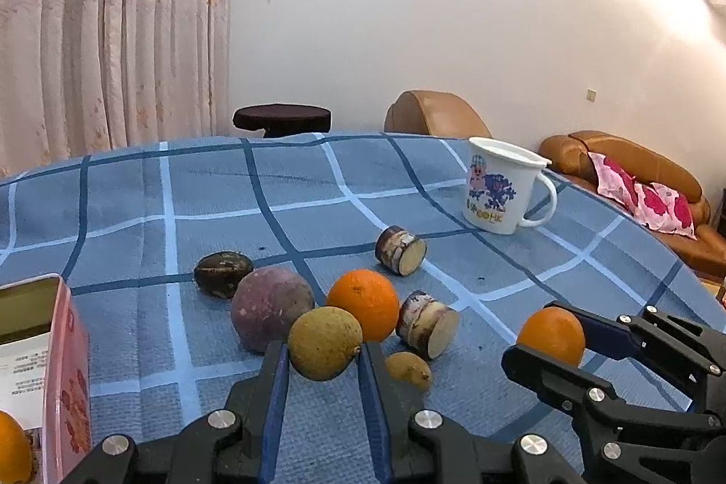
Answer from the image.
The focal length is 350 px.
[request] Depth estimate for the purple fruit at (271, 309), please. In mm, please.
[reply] About 187mm.
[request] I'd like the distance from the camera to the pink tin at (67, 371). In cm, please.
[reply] The camera is 14cm from the pink tin at (67, 371).
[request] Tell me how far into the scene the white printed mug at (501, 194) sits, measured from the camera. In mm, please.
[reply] Somewhere near 352mm.
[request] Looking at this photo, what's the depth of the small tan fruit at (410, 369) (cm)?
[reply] 18cm, roughly.
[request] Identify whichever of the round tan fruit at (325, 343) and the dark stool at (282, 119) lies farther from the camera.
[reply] My answer is the dark stool.
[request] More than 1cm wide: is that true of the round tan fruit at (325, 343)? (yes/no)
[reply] Yes.
